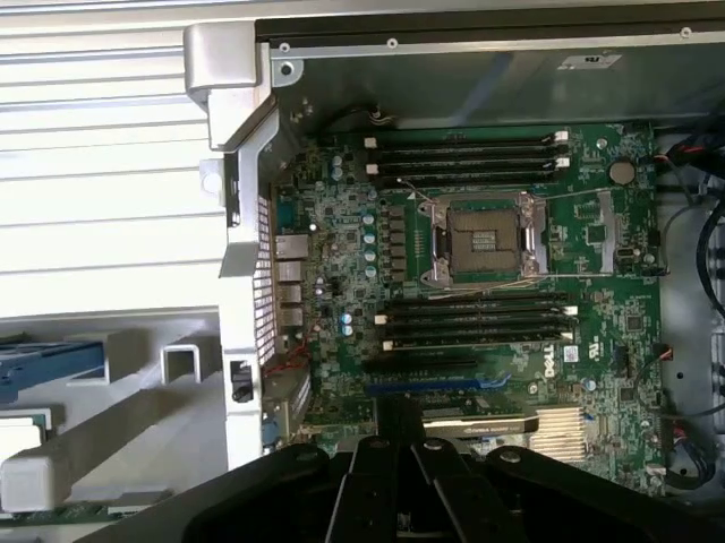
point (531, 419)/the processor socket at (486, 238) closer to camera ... point (531, 419)
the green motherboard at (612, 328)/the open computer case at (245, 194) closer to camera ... open computer case
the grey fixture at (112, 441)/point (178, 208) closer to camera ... grey fixture at (112, 441)
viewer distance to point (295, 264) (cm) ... 33.6
